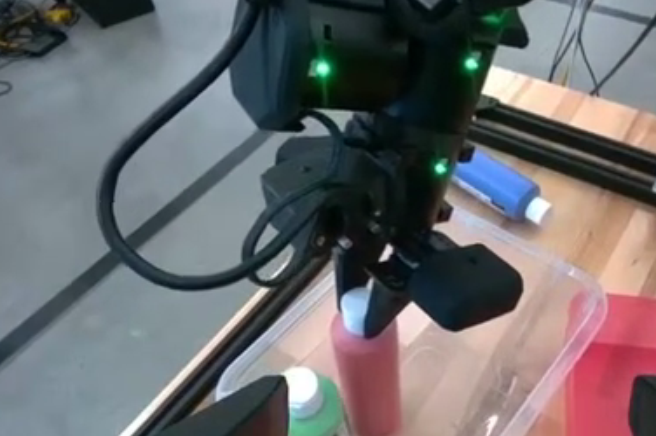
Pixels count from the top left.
If the gripper moved sideways into the white flip cap at (304, 386), which side of the gripper, left or right, would trail behind the contact, as the camera sees it?
right
From the wrist camera's view, which side of the pink-red bottle at (365, 356) faces toward the gripper: left or right?
right
